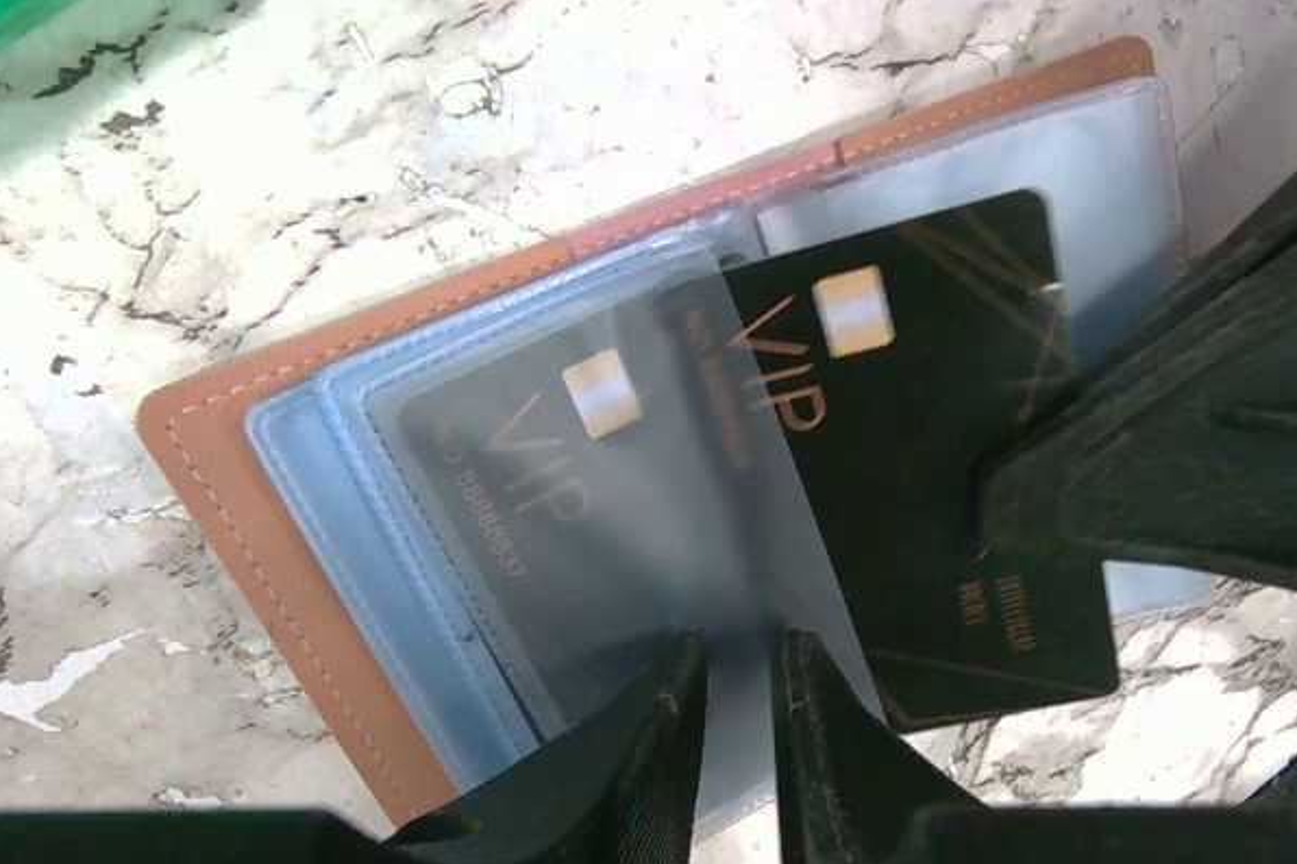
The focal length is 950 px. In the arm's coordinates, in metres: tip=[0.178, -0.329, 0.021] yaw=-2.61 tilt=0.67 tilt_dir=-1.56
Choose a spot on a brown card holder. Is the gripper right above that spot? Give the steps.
Brown card holder: at (223, 499)
Where the gripper would land: (732, 643)
Gap right in the picture ≈ -0.069 m
Gap up in the picture ≈ 0.029 m
Picture right, in the arm's axes = (cos(yaw), sin(yaw)) = (cos(-2.61), sin(-2.61)) = (-0.862, -0.507)
Picture up, in the arm's axes = (-sin(yaw), cos(yaw)) = (0.507, -0.862)
Move = gap right × picture right + gap up × picture up = -0.069 × (-0.862, -0.507) + 0.029 × (0.507, -0.862) = (0.074, 0.010) m
New position = tip + move = (0.178, -0.329) + (0.074, 0.010) = (0.252, -0.319) m
Length of the move = √(0.074² + 0.010²) = 0.075 m
Lined up (within 0.02 m)? 0.075 ≥ 0.02, so no
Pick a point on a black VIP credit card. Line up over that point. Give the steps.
Black VIP credit card: at (941, 434)
Where the gripper would land: (732, 643)
Gap right in the picture ≈ 0.030 m
Gap up in the picture ≈ 0.033 m
Picture right, in the arm's axes = (cos(yaw), sin(yaw)) = (cos(-2.61), sin(-2.61)) = (-0.862, -0.507)
Picture up, in the arm's axes = (-sin(yaw), cos(yaw)) = (0.507, -0.862)
Move = gap right × picture right + gap up × picture up = 0.030 × (-0.862, -0.507) + 0.033 × (0.507, -0.862) = (-0.009, -0.044) m
New position = tip + move = (0.178, -0.329) + (-0.009, -0.044) = (0.169, -0.373) m
Length of the move = √((-0.009)² + (-0.044)²) = 0.045 m
Lined up before the move (within 0.02 m)? 0.045 ≥ 0.02, so no
